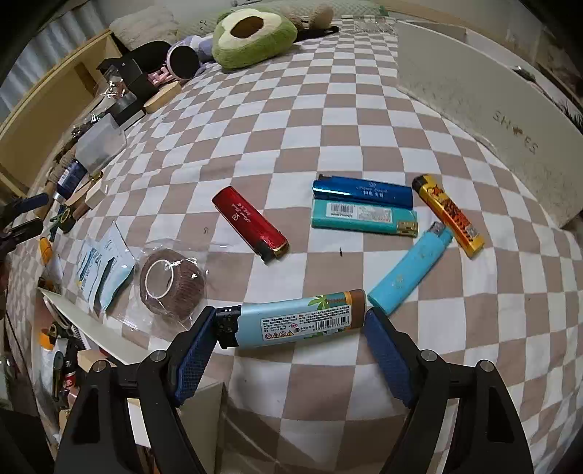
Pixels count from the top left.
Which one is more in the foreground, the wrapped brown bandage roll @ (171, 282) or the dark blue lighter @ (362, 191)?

the wrapped brown bandage roll

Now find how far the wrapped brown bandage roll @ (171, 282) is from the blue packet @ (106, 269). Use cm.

roughly 11.5 cm

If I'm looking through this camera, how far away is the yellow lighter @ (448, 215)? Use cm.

roughly 14.2 cm

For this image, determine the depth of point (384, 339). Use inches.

roughly 3.4 in

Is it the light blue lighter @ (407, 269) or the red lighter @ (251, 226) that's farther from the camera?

the red lighter

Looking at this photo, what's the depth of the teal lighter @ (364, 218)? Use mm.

roughly 155 mm

